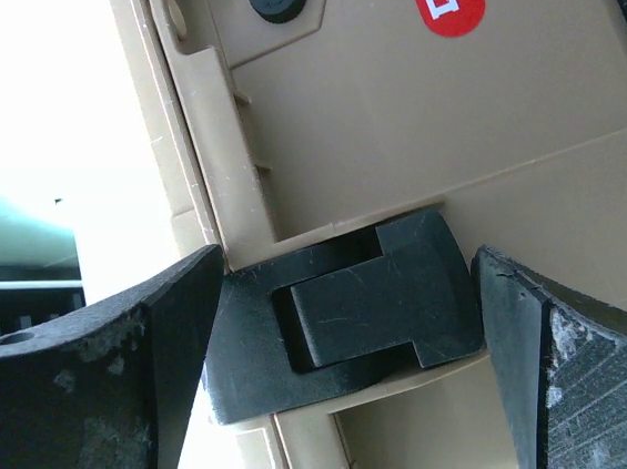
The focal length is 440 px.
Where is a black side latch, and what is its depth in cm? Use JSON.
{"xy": [325, 318], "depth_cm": 13.9}
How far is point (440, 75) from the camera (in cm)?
16.7
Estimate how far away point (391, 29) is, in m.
0.171
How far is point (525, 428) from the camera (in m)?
0.106
